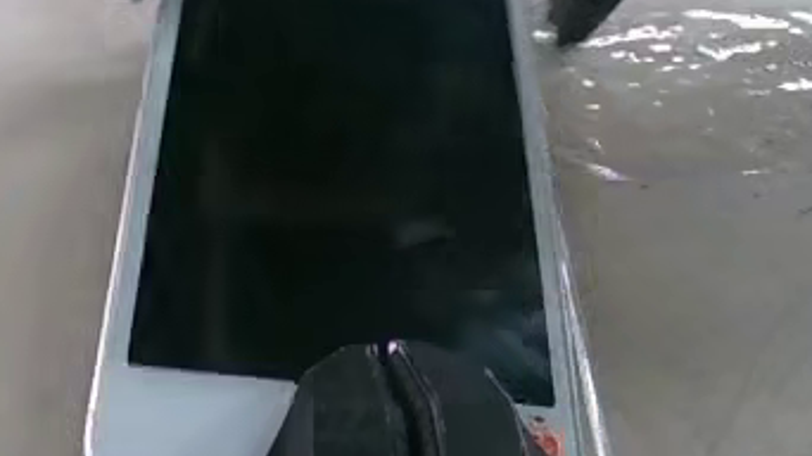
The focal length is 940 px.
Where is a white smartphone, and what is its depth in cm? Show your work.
Location: (392, 8)
Edge pixels: (126, 185), (544, 144)
Span in the image = sqrt((544 - 126)**2 + (185 - 144)**2) = 420 px
True span ~ 5.7 cm
Depth = focal length * true span / span in the image = 940 * 5.7 / 420 = 12.8 cm
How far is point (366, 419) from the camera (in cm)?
8.0
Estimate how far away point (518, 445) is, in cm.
7.5
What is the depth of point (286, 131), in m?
0.125
